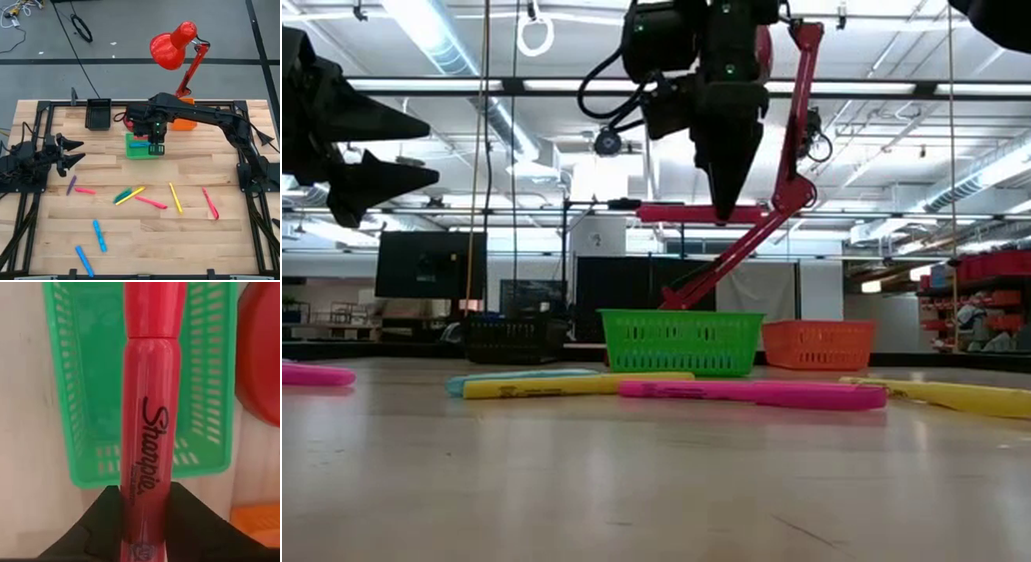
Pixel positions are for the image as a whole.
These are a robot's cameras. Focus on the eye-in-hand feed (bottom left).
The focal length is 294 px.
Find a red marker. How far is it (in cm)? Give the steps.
Location: (146, 426)
Edges: (121, 444), (173, 445)
Size in the image = sqrt((173 - 121)**2 + (445 - 444)**2) = 52 px
True size ~ 1.5 cm
Depth = focal length * true size / size in the image = 294 * 1.5 / 52 = 8.5 cm
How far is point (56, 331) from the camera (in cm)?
17.1
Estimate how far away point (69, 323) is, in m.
0.205
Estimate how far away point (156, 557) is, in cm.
9.2
